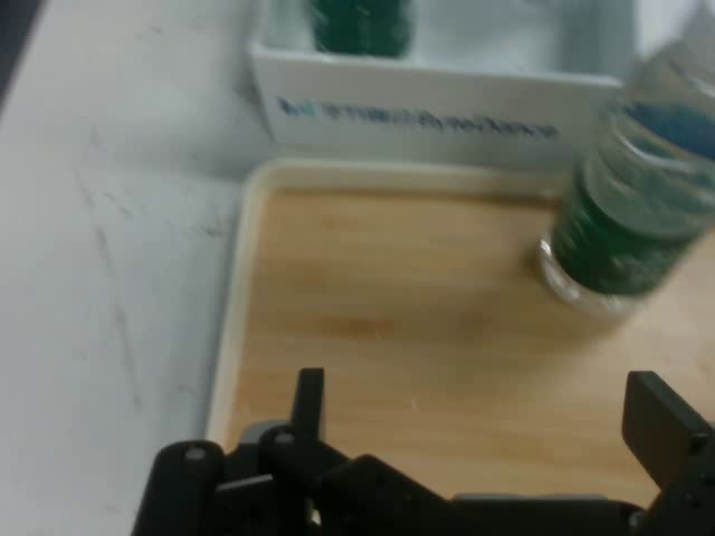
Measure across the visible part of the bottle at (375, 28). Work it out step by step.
Physical span: about 5.4 cm
Endpoints: (313, 28), (411, 28)
Span in the image = 411 - 313 = 98 px
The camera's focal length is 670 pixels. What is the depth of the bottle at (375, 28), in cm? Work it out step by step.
Depth = focal length * physical span / span in the image = 670 * 5.4 / 98 = 36.9 cm
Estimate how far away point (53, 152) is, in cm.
42.0
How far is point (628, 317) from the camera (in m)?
0.360
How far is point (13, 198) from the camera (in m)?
0.408
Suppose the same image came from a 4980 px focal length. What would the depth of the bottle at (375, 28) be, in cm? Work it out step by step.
Depth = focal length * physical span / span in the image = 4980 * 5.4 / 98 = 274.4 cm
